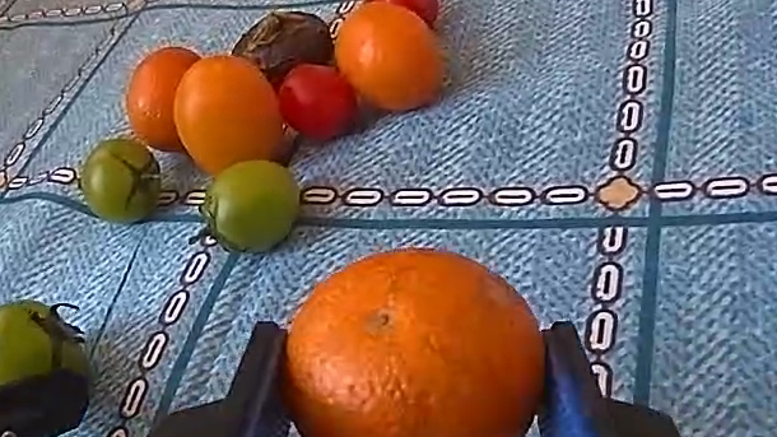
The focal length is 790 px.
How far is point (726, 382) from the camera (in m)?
0.167
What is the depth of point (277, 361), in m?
0.107
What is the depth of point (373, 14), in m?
0.266
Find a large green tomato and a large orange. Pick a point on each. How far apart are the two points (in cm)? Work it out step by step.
Large green tomato: pixel (23, 340), depth ≈ 19.8 cm
Large orange: pixel (413, 363), depth ≈ 10.1 cm
Gap across the image ≈ 11.2 cm
Depth gap = 19.8 - 10.1 = 9.7 cm
Total distance = √(gap across the image² + depth gap²) = √(11.2² + 9.7²) = 14.8 cm
